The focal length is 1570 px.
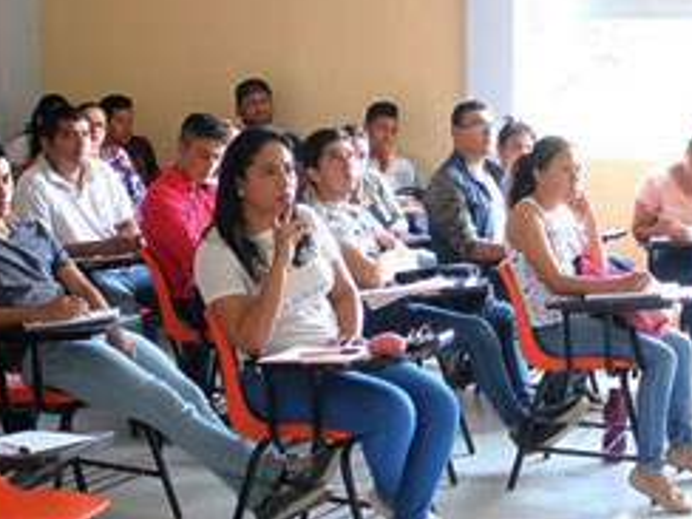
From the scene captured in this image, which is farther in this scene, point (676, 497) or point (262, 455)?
point (676, 497)

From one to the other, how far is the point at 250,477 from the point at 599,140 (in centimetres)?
420

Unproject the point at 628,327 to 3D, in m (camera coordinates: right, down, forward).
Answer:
(0.83, 0.20, 4.56)

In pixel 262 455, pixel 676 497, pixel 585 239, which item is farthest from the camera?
pixel 585 239

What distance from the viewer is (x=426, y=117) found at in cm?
771

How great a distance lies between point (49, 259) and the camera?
176 inches

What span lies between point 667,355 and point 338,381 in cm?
125

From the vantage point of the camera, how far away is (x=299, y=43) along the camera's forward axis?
8.04 metres

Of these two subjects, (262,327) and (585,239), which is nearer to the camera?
(262,327)

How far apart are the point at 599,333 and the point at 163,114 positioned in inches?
171

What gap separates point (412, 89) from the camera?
25.4ft

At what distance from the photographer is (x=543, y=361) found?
184 inches

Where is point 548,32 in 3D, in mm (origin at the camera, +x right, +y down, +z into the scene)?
(982, -1099, 7537)

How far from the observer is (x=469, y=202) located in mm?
5866

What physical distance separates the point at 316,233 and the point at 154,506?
0.94m

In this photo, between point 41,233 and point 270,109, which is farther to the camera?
point 270,109

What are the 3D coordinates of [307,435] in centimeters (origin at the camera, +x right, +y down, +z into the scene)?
(-9, 42, 374)

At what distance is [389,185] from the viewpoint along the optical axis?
22.5 feet

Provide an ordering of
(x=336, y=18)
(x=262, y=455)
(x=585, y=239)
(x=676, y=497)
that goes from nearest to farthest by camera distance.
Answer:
(x=262, y=455), (x=676, y=497), (x=585, y=239), (x=336, y=18)

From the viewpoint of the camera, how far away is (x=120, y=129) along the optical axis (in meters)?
7.91

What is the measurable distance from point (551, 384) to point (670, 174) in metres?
1.70

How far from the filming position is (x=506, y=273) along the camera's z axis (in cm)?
465

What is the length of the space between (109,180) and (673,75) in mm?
2694
